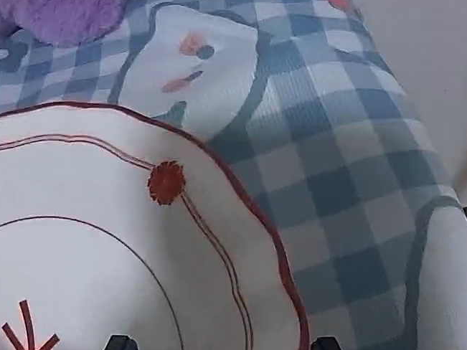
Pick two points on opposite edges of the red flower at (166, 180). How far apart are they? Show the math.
Actual size: about 1.3 cm
Edge pixels: (166, 161), (166, 205)
Size in pixels = 205 - 161 = 44 px
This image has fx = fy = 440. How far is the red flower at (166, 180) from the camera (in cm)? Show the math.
Depth = focal length * actual size / size in pixels = 440 * 1.3 / 44 = 13.0 cm
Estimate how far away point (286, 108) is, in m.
0.157
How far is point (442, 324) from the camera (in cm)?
12.0
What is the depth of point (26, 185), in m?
0.145
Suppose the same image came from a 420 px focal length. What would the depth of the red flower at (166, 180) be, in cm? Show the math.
Depth = focal length * actual size / size in pixels = 420 * 1.3 / 44 = 12.4 cm
